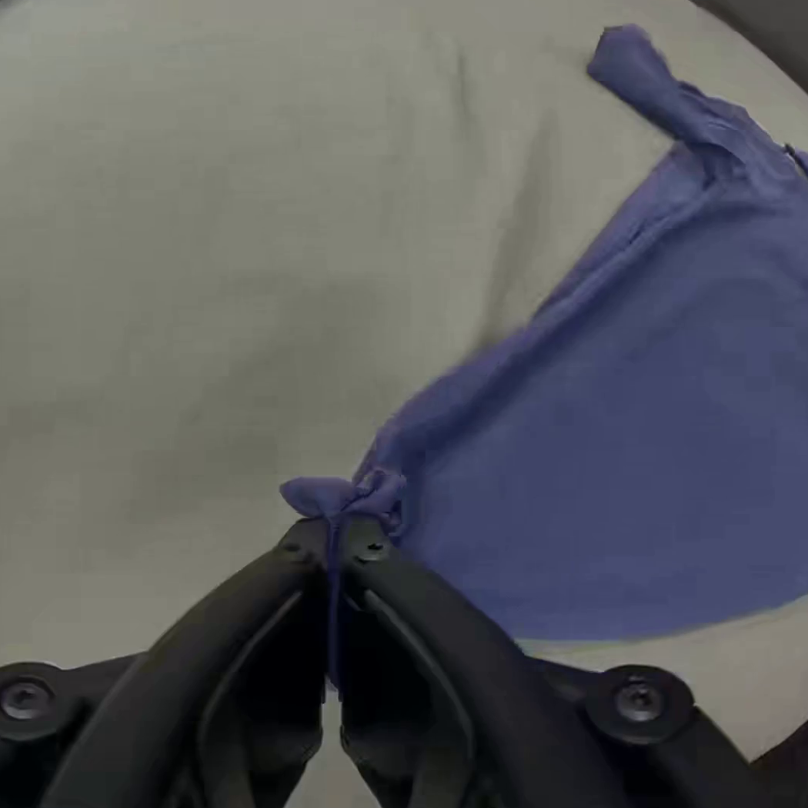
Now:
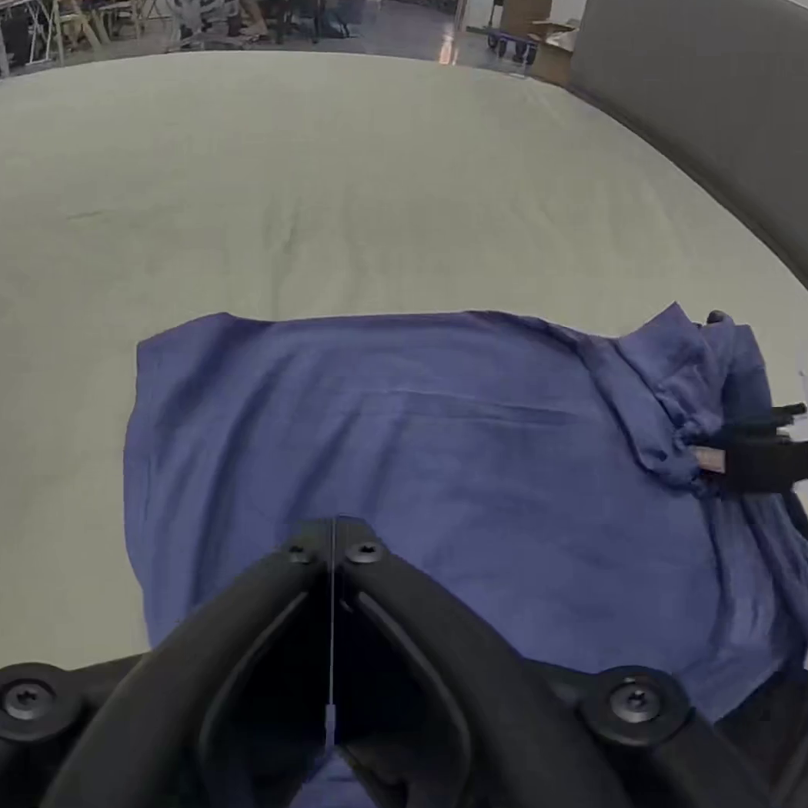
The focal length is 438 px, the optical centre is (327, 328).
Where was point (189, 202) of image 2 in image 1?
[320, 26]
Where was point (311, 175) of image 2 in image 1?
[456, 14]
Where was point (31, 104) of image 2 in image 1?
out of view
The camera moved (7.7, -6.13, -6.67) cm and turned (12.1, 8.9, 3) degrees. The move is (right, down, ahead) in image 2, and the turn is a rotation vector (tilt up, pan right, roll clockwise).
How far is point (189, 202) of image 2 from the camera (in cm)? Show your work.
Same point in image 1: (320, 26)
Lens distortion: too large to triangulate
Depth by eye ~ 46.2 cm
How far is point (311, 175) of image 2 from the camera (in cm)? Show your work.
Same point in image 1: (456, 14)
Lens distortion: too large to triangulate
Depth by eye ~ 52.0 cm
